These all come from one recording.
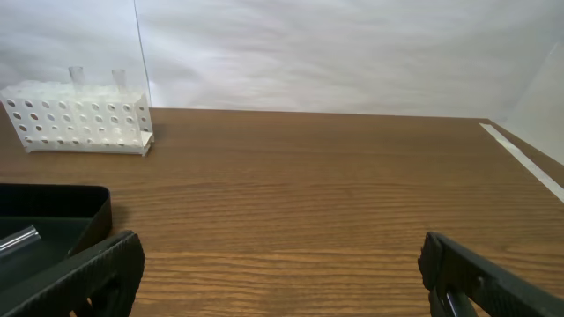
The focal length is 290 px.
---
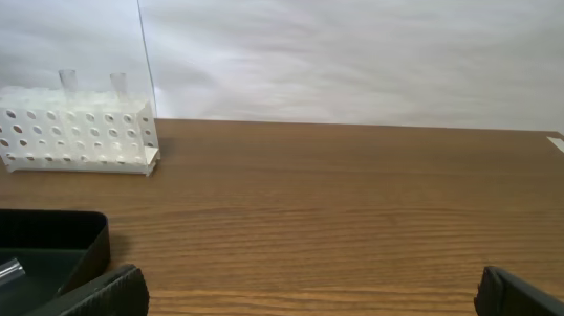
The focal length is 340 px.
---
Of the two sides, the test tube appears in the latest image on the left.
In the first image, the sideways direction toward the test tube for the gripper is left.
